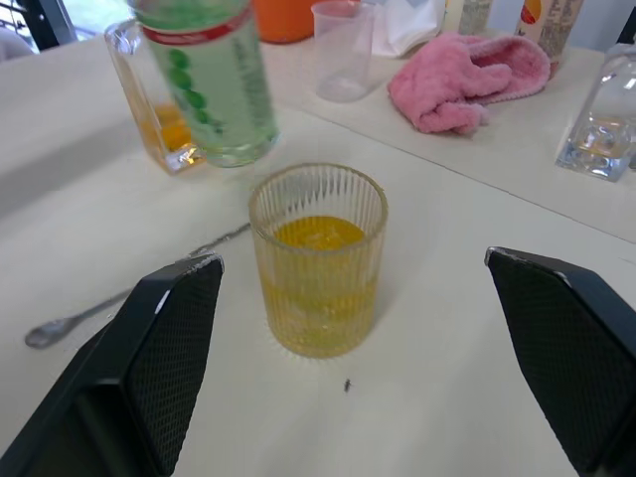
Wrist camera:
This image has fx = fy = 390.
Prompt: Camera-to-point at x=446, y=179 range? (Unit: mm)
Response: 358

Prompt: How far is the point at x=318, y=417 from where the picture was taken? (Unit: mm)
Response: 211

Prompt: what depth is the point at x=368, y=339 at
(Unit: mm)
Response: 245

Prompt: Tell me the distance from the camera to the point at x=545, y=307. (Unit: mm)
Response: 77

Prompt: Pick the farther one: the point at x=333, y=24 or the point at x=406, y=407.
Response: point at x=333, y=24

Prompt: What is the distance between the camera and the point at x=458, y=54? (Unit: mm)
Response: 413

